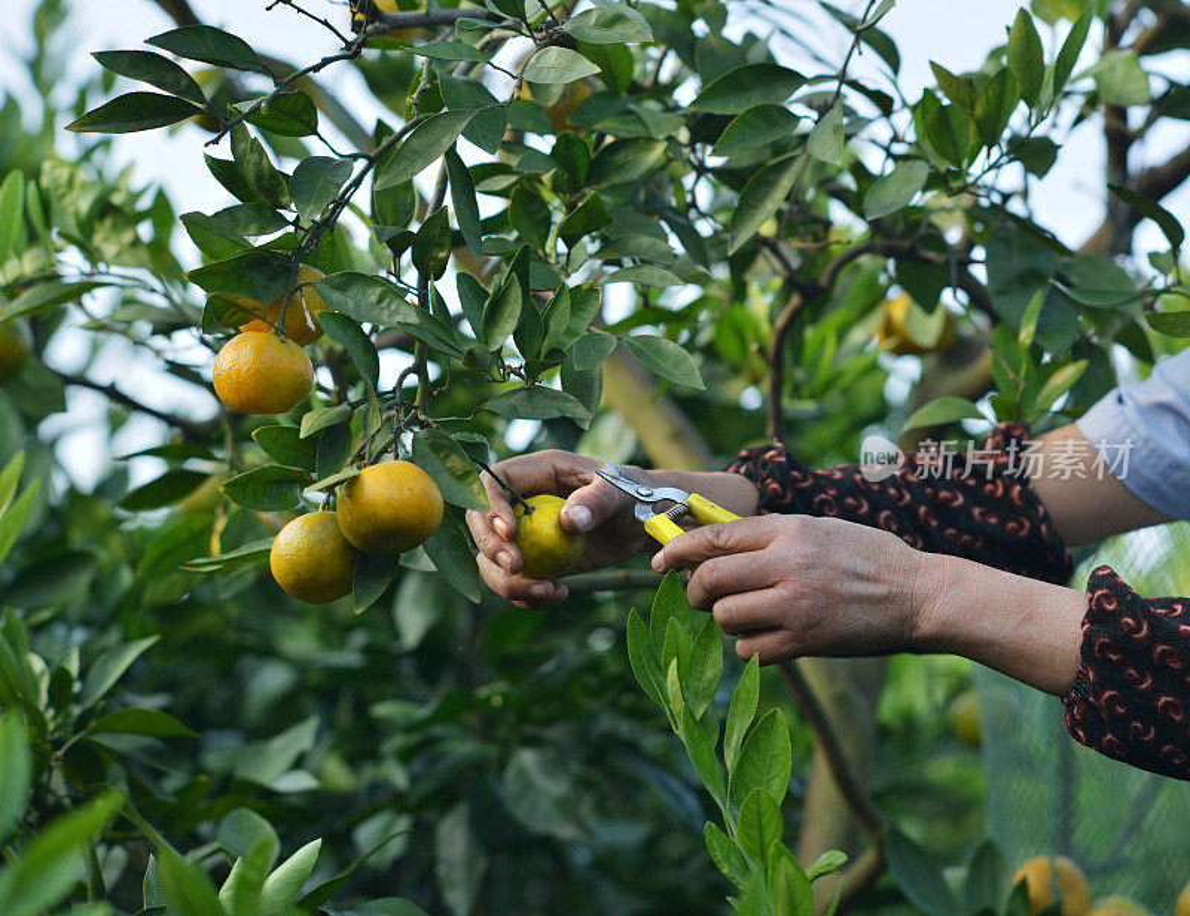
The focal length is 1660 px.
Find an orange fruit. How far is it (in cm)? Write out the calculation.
Pixel: (390, 507)
Edges: (339, 519), (441, 495)
Apparent span = √((441 - 339)² + (519 - 495)²) = 105 px
True span ≈ 6.4 cm
Depth = focal length × true span / apparent span = 1660 × 6.4 / 105 = 101.2 cm
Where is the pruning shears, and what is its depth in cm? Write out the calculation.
Pixel: (664, 494)
Edges: (595, 472), (735, 521)
Apparent span = √((735 - 595)² + (521 - 472)²) = 148 px
True span ≈ 10.9 cm
Depth = focal length × true span / apparent span = 1660 × 10.9 / 148 = 122.3 cm
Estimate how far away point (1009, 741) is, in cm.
163.0
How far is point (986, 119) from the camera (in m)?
1.276
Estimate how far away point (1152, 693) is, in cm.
112.9
